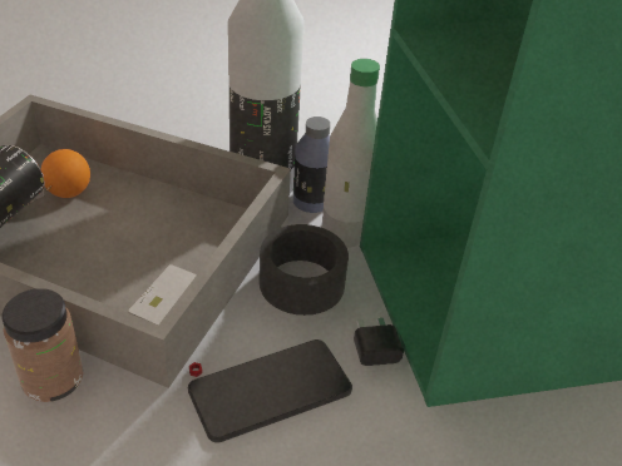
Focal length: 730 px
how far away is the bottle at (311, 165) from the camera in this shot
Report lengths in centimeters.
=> Roughly 89.3 centimetres.
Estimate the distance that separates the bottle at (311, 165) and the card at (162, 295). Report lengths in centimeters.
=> approx 24.1 centimetres
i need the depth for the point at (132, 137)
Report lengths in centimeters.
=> Its depth is about 93.7 centimetres.
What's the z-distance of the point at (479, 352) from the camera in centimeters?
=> Estimated at 68.7 centimetres.
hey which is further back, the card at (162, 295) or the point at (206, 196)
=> The point at (206, 196) is further.
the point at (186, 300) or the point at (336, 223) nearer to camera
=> The point at (186, 300) is in front.
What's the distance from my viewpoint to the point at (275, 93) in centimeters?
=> I'd estimate 84.5 centimetres.
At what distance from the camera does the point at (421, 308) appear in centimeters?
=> Roughly 81.6 centimetres.
